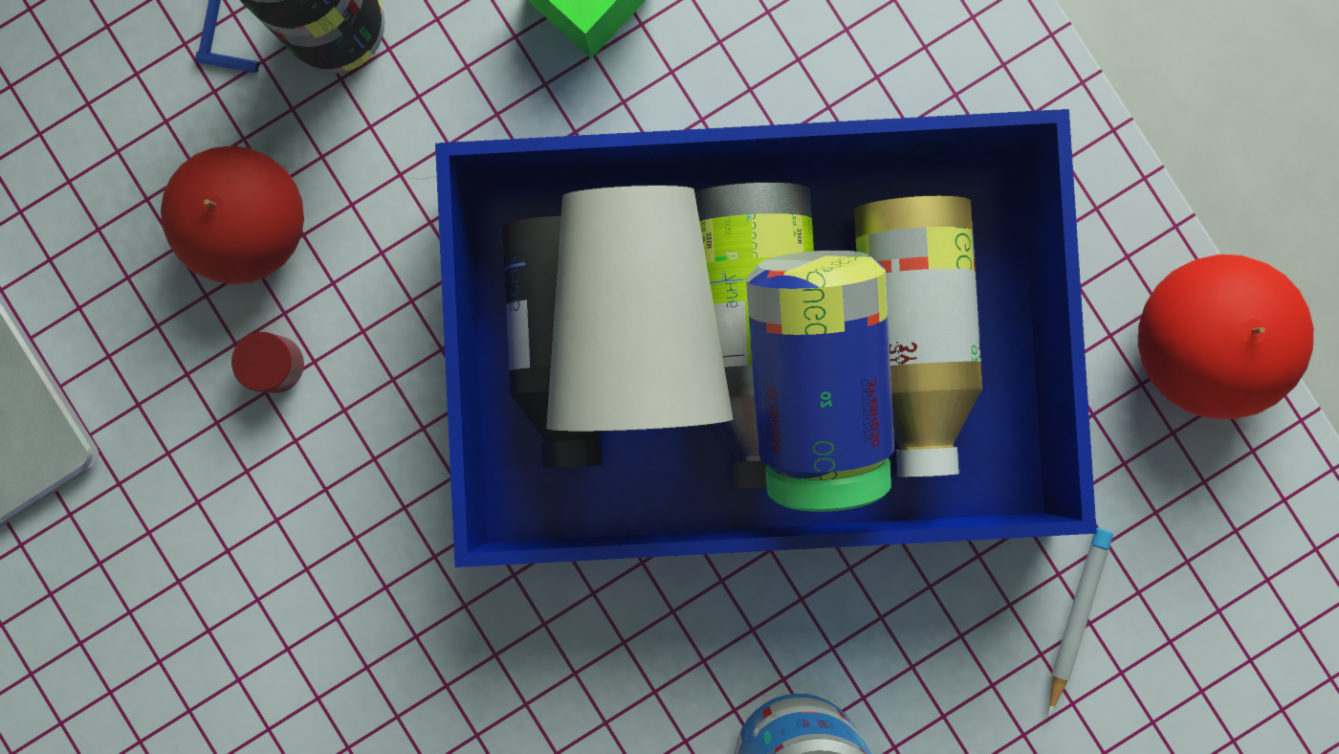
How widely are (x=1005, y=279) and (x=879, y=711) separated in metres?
0.23

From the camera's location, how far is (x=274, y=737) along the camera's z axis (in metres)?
0.76

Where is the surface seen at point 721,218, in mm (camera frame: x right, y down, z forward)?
(25, -76, 706)

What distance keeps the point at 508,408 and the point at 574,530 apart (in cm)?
7.2

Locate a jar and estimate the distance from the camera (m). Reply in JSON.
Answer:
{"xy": [822, 378], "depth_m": 0.639}

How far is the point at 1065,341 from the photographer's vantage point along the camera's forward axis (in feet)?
2.29

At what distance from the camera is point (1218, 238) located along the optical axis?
4.870ft

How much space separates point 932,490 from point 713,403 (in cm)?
16.7

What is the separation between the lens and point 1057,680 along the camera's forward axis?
750 mm

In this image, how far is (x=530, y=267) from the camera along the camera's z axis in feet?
2.33

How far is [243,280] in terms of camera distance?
0.73 meters

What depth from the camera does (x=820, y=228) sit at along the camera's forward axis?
765 mm

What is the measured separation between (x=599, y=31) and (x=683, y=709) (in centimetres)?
34.9

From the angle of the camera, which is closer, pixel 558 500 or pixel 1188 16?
pixel 558 500

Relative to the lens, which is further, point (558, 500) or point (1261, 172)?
point (1261, 172)

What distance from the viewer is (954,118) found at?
2.278 ft

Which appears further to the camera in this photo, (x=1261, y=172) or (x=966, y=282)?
(x=1261, y=172)

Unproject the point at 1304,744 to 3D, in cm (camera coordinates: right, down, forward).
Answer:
(32.6, 18.9, 75.5)

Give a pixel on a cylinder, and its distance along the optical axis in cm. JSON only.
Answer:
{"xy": [267, 363], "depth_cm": 74.0}
